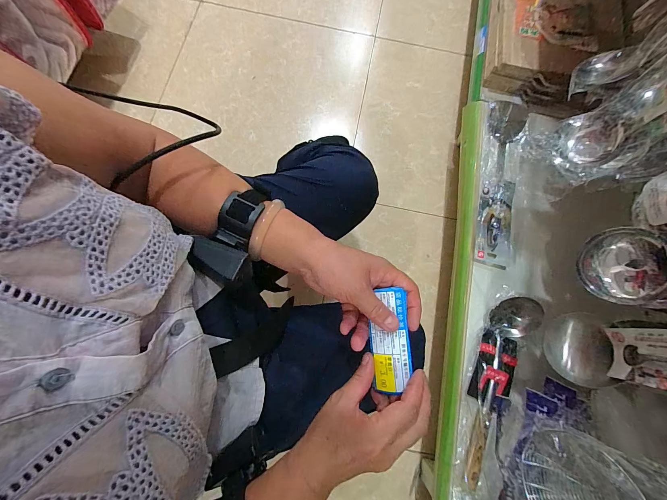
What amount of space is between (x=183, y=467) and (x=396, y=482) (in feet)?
2.16

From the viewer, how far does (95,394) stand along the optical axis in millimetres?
159

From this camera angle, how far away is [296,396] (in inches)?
13.47

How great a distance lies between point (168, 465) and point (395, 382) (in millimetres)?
191

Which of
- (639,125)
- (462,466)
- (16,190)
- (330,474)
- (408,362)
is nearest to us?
(16,190)

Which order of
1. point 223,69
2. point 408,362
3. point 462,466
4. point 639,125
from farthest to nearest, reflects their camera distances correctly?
point 223,69 → point 462,466 → point 639,125 → point 408,362

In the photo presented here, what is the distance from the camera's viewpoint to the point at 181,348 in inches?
8.36

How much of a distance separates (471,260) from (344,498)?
0.61 meters

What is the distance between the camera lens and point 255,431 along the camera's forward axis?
311 millimetres

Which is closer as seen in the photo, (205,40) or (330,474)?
(330,474)

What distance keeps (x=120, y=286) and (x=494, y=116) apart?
0.81 metres

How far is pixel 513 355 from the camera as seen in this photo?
0.56 metres

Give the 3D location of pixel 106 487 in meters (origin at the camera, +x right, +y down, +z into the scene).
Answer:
(-0.121, 0.127, 0.154)

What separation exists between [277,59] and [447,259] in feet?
2.67

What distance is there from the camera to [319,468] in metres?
0.24

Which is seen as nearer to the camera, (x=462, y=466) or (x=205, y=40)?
(x=462, y=466)

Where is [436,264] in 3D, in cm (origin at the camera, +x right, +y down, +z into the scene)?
(28.3, 4.1, 79.3)

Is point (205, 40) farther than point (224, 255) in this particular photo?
Yes

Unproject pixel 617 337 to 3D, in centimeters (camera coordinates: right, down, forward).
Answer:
(38.0, 11.7, 38.5)

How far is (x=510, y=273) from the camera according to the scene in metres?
0.61

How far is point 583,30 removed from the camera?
686 millimetres

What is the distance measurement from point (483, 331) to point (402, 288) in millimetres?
390

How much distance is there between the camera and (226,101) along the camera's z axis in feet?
2.88
